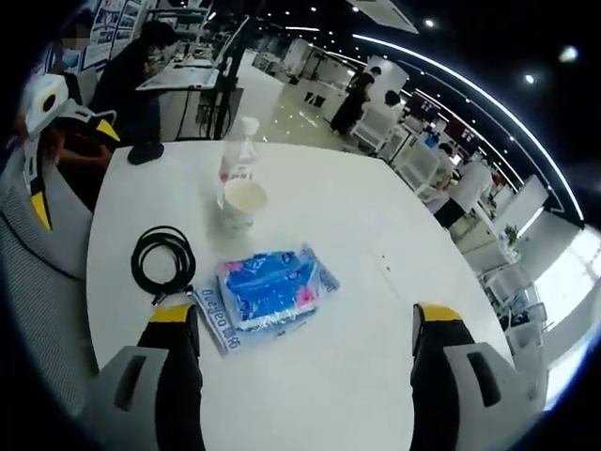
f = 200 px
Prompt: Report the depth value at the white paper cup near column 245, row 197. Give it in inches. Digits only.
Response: 11.5

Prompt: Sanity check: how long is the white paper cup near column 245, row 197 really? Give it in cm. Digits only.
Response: 9.0

